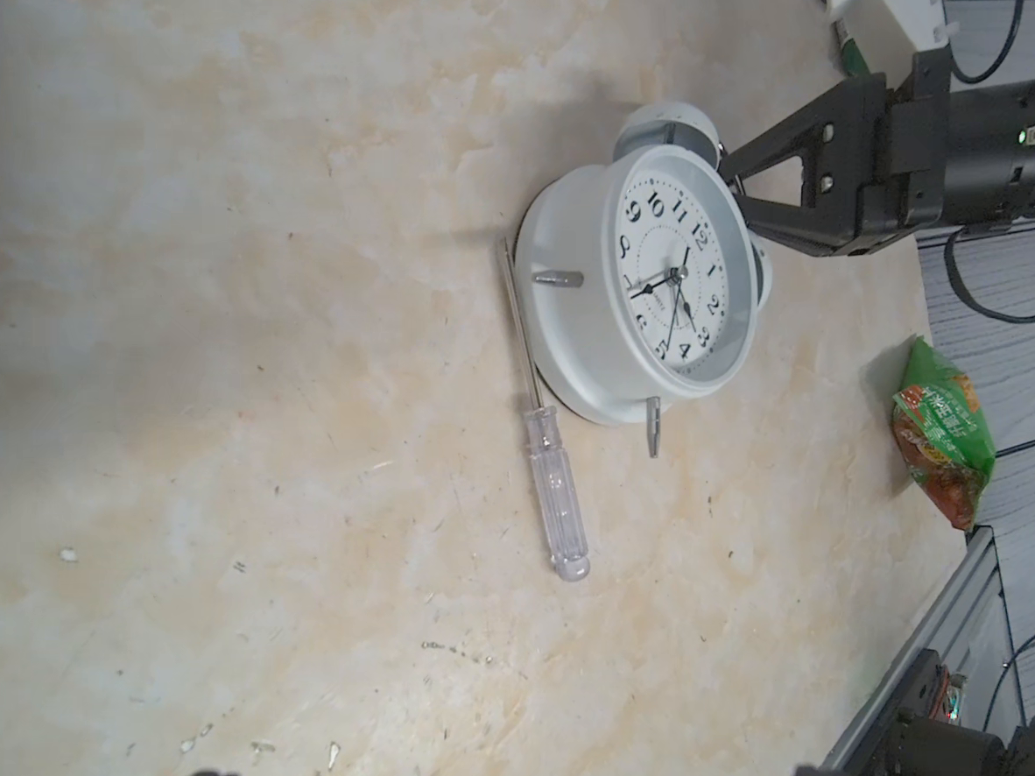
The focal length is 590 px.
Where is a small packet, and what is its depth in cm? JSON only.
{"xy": [943, 433], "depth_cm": 44.1}
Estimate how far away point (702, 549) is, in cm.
33.1
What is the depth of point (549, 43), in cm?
27.7
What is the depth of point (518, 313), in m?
0.258
